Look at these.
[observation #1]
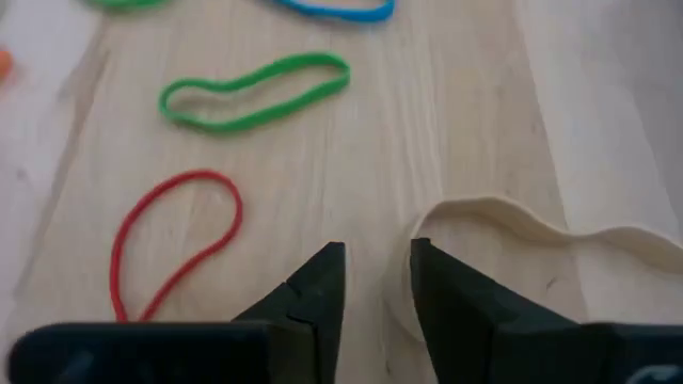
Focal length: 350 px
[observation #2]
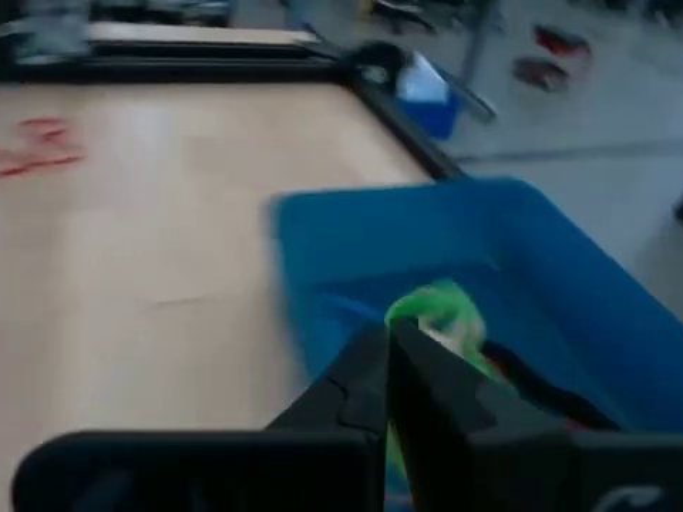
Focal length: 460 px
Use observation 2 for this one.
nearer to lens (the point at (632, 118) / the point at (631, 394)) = point at (631, 394)
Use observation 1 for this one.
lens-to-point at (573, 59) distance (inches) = 6.6
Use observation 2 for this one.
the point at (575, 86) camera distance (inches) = 124.5
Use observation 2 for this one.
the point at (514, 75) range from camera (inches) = 123.6
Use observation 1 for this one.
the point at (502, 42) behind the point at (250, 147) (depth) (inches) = 1.2
